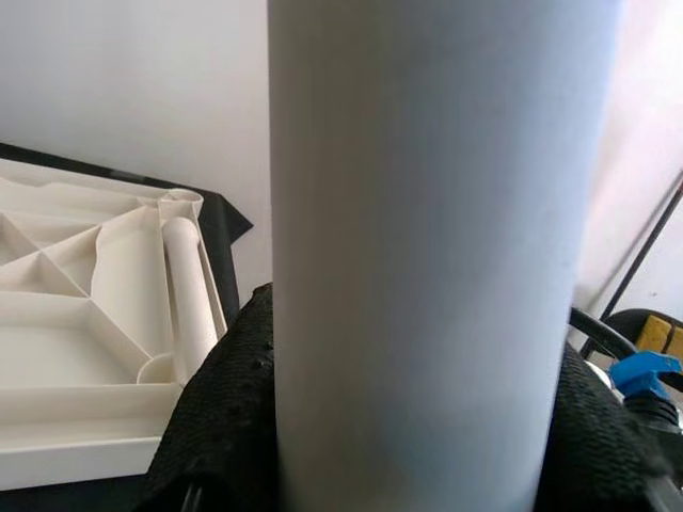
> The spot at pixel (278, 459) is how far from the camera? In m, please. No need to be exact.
0.06 m or so.
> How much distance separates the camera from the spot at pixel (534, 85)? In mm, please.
About 49 mm.
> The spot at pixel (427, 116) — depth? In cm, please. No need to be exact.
5 cm from the camera.
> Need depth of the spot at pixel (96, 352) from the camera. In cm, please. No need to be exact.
The spot at pixel (96, 352) sits about 33 cm away.
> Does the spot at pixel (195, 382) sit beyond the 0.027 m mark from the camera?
yes
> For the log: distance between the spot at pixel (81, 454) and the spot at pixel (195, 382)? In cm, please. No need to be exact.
roughly 23 cm
